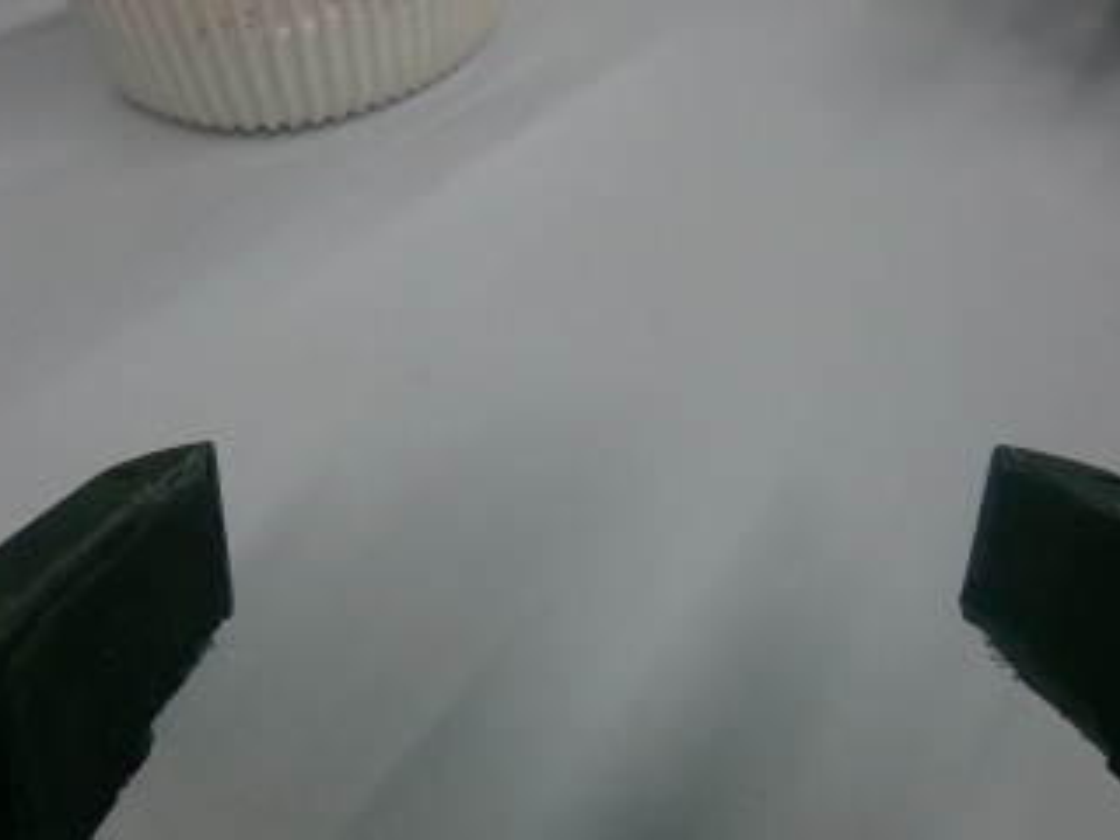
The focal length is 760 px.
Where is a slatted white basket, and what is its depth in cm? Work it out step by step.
Location: (243, 64)
Edge pixels: (106, 64), (456, 64)
Span in the image = 456 - 106 = 350 px
Physical span ≈ 11.2 cm
Distance from the camera = focal length * physical span / span in the image = 760 * 11.2 / 350 = 24.3 cm
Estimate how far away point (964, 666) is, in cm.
14.0
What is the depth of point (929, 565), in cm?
15.3
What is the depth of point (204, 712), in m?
0.134
